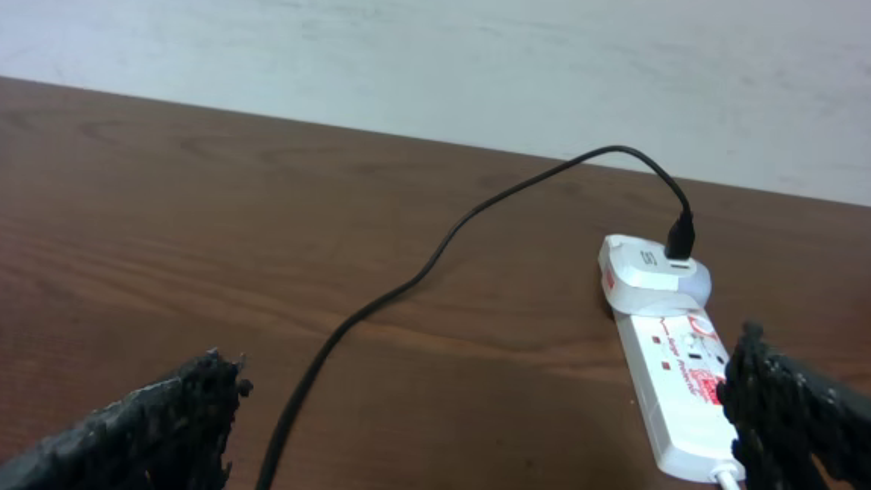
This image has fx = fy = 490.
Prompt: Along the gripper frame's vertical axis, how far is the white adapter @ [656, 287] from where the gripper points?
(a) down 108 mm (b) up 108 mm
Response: (a) down 108 mm

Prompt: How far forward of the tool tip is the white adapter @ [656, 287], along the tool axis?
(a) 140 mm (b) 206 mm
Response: (b) 206 mm

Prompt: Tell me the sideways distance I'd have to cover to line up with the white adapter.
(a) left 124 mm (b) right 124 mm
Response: (b) right 124 mm

